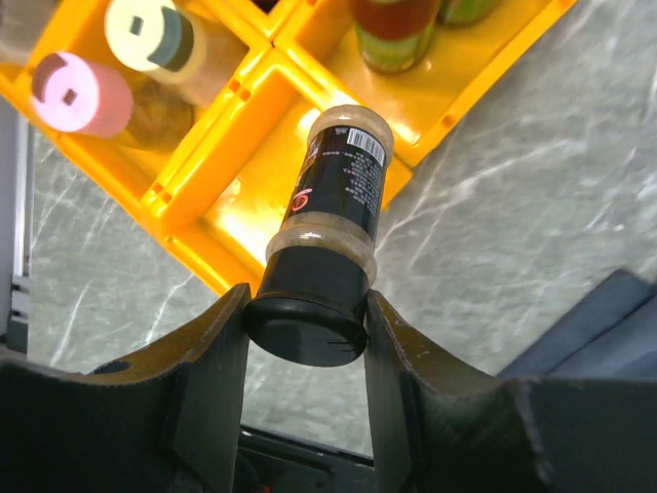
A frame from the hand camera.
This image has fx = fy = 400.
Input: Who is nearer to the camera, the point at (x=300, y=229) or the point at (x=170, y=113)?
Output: point at (x=300, y=229)
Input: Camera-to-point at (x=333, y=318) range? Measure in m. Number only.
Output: 0.117
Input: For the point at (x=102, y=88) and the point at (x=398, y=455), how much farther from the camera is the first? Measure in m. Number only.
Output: 0.163
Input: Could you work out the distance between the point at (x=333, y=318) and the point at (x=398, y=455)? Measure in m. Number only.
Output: 0.045
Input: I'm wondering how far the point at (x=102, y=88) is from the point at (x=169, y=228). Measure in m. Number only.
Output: 0.106
